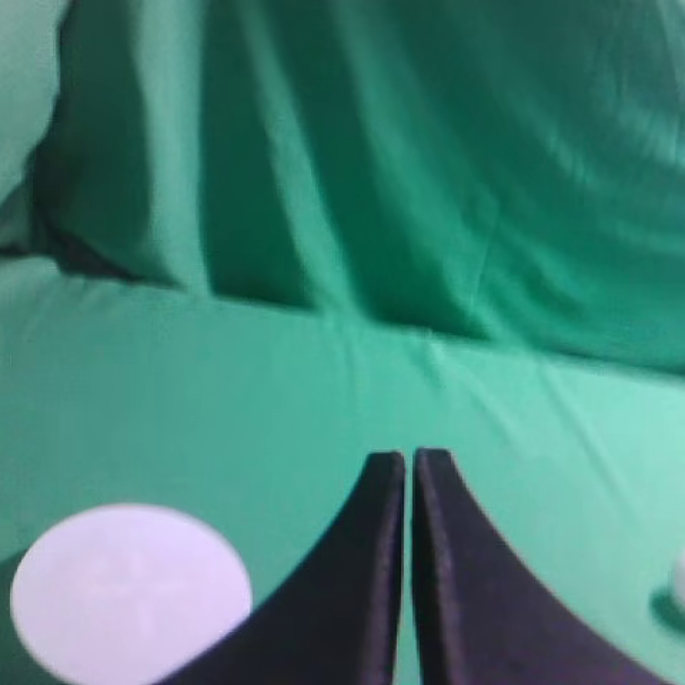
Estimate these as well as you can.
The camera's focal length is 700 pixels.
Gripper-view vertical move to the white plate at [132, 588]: down
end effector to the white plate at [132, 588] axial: 19 cm
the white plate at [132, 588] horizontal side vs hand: left
